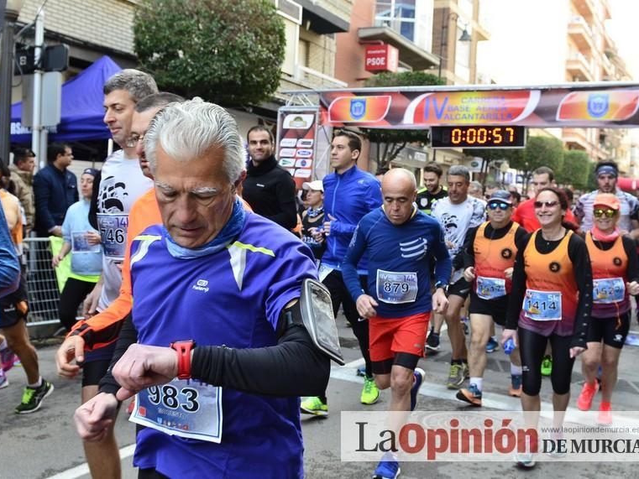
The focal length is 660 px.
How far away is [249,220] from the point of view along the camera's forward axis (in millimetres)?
1896

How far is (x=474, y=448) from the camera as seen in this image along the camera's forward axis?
16.1 feet

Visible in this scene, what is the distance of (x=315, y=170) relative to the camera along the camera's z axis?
1374cm

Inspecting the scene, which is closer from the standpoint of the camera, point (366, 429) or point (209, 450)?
point (209, 450)

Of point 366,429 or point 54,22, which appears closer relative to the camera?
point 366,429

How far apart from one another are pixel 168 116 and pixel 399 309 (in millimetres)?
3210

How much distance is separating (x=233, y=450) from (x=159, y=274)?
0.52 meters

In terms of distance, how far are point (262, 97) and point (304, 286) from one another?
13364 millimetres

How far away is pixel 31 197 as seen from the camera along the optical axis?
8.28 meters

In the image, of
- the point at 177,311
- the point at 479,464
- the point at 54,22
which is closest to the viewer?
the point at 177,311

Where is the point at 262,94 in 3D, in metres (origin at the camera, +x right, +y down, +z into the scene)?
(-1.23, -3.14, 14.36)

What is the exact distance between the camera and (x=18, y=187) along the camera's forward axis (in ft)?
26.3

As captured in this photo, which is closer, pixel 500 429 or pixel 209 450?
pixel 209 450

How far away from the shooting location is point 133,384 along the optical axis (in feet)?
4.77

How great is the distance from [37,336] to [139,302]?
638 cm

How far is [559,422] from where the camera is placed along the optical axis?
466 centimetres

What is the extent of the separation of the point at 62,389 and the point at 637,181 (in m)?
38.9

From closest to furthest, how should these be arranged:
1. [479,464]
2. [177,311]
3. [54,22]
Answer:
[177,311] < [479,464] < [54,22]

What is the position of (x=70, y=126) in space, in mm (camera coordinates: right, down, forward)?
(-3787, -1722, 10135)

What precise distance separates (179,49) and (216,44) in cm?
82

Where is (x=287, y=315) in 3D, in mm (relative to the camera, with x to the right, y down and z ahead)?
(-80, 191, 1661)

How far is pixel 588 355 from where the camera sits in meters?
5.60

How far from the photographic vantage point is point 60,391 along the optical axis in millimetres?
5807
